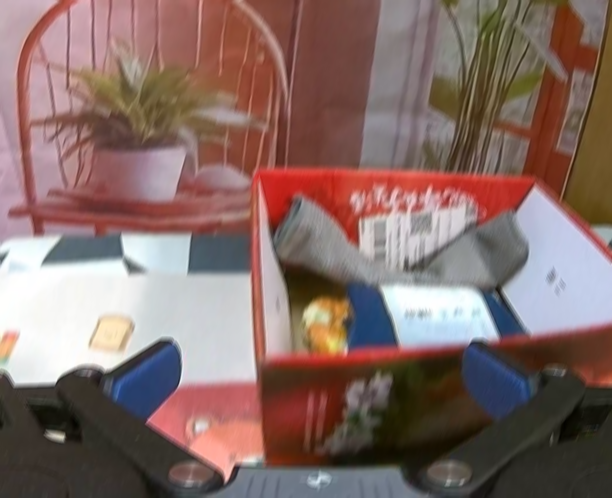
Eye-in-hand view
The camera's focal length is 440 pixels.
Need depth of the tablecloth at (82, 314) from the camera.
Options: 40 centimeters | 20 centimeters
40 centimeters
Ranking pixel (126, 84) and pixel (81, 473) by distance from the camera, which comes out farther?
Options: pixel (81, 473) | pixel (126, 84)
pixel (126, 84)
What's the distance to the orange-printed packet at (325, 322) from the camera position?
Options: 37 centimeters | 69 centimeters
37 centimeters
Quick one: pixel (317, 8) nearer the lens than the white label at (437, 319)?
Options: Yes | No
No
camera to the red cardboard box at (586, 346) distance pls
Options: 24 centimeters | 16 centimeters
24 centimeters
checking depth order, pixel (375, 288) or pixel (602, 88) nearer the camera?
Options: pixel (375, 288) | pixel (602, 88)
pixel (375, 288)
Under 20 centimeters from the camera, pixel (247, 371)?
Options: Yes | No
No
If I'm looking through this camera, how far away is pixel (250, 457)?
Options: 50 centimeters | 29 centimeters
29 centimeters
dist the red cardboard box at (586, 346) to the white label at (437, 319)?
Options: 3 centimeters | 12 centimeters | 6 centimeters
12 centimeters
